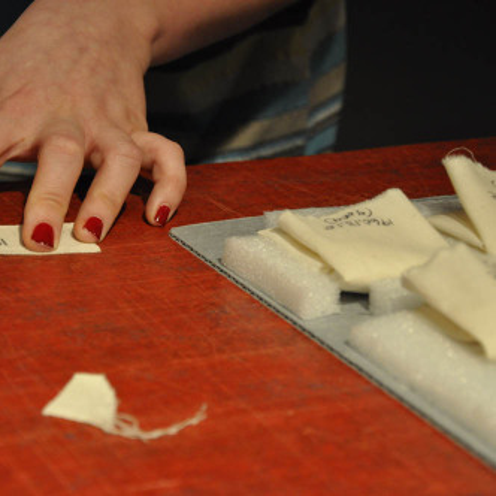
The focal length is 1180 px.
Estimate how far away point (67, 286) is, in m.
0.45
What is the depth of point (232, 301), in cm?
44.7
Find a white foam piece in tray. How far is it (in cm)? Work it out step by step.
Location: (283, 277)
Edge pixels: (224, 242), (339, 310)
Span in the image = sqrt((339 - 224)^2 + (310 - 242)^2) = 134 px
Physical span: about 5.0 cm
Depth = focal length * physical span / span in the image = 1180 * 5.0 / 134 = 44.0 cm
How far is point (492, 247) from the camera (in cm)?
46.2
